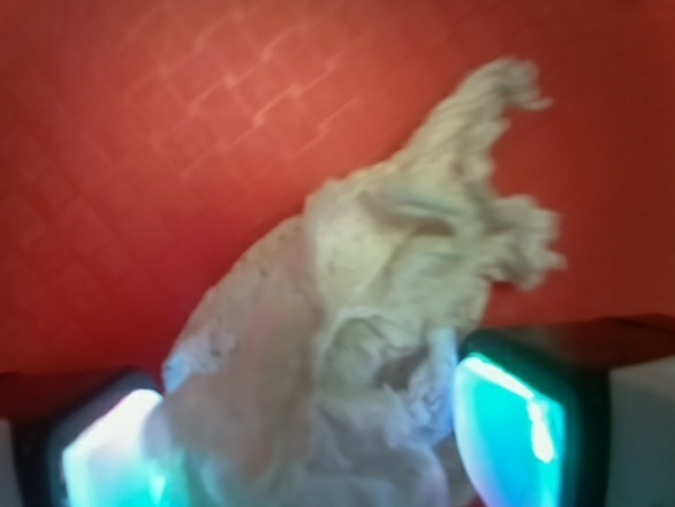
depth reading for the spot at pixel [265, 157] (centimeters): 6.9
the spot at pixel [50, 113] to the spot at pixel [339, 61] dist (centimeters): 5.2
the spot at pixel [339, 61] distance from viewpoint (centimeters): 6.9
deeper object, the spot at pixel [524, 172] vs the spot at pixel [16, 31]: spot at pixel [524, 172]
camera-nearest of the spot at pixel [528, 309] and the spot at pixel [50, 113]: spot at pixel [50, 113]
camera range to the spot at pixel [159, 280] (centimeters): 6.7
